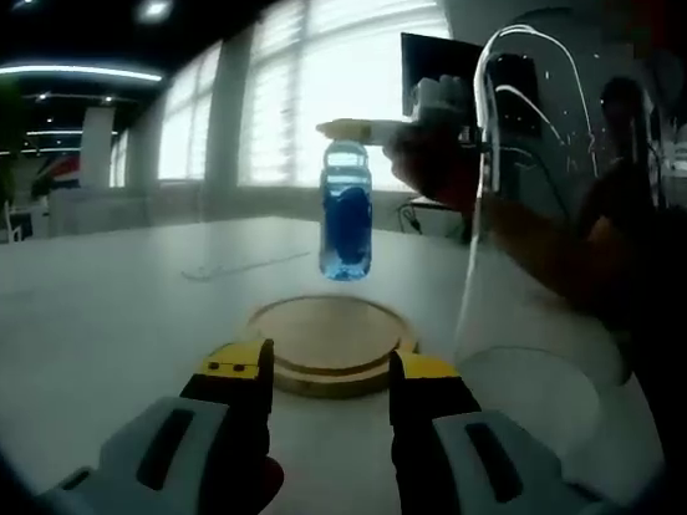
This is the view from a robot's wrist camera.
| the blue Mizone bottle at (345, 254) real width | 6 centimetres. |
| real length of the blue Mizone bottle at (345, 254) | 18 centimetres. |
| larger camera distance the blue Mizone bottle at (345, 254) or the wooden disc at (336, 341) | The blue Mizone bottle. |
